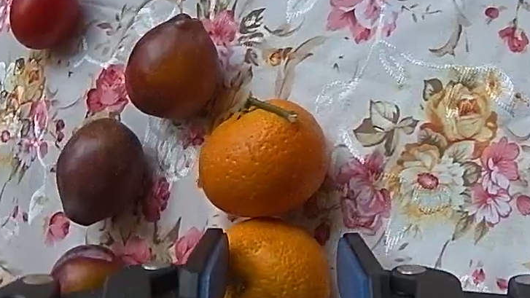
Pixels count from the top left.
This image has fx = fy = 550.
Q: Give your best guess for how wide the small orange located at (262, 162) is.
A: Best guess: 42 mm.
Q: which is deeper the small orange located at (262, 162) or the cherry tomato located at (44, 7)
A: I think the cherry tomato.
